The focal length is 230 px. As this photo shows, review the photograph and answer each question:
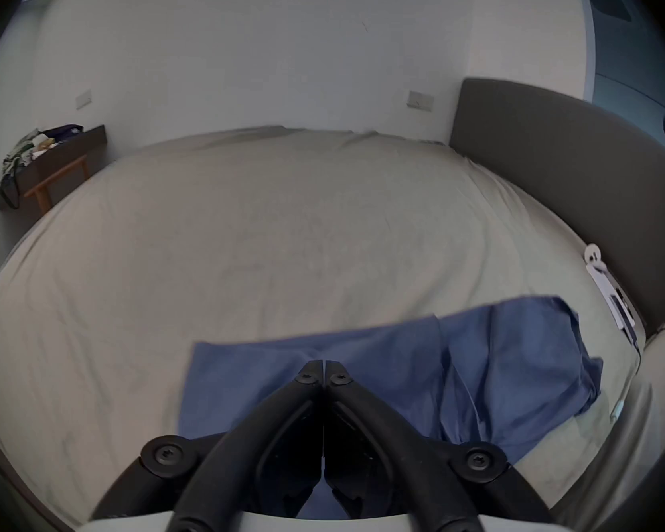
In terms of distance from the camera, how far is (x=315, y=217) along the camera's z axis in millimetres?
372

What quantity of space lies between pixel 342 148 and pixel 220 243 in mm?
642

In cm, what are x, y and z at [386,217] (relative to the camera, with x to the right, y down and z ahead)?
(9.6, -8.5, 39.2)

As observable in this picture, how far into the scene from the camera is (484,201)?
1.755 feet

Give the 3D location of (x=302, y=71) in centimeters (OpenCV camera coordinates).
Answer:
(-14.8, -101.7, 89.2)

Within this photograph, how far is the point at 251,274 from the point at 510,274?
0.397 m

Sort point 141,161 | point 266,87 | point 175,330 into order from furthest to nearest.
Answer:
point 266,87
point 141,161
point 175,330

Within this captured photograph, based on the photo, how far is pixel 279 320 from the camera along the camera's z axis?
0.219 m

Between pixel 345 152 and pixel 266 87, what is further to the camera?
pixel 266 87

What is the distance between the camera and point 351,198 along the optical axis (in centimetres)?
44.1

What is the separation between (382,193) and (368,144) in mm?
556

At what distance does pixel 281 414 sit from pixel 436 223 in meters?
0.416

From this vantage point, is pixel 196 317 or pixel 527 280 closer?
pixel 196 317

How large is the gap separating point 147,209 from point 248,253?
0.311 m

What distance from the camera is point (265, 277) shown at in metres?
0.261

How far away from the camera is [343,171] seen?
56.5 centimetres

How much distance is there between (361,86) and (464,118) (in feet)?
2.067

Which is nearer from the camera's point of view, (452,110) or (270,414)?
(270,414)

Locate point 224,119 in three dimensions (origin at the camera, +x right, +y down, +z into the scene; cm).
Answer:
(-59.4, -81.3, 99.5)

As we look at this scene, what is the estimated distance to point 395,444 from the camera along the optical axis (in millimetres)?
49

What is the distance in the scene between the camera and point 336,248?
31.3 cm

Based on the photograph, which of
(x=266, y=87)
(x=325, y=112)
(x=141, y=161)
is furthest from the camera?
(x=325, y=112)

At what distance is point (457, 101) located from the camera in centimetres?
104.2
